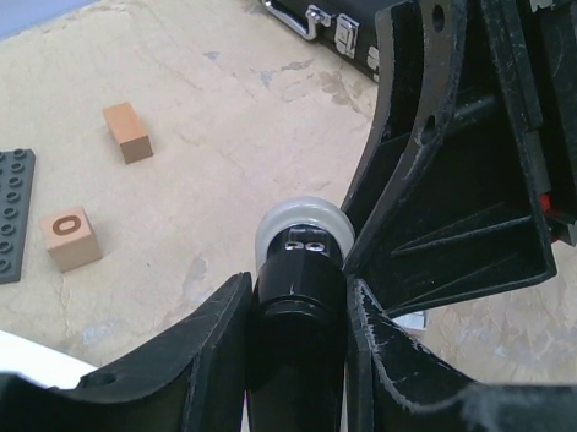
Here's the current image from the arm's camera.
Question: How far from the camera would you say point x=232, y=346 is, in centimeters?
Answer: around 11.3 cm

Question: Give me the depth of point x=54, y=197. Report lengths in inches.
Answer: around 15.7 in

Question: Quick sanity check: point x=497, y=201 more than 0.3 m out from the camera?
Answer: no

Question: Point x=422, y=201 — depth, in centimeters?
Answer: around 15.9 cm

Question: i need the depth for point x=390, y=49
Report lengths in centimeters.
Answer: around 18.3 cm

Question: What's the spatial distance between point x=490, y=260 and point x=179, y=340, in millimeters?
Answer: around 116 mm

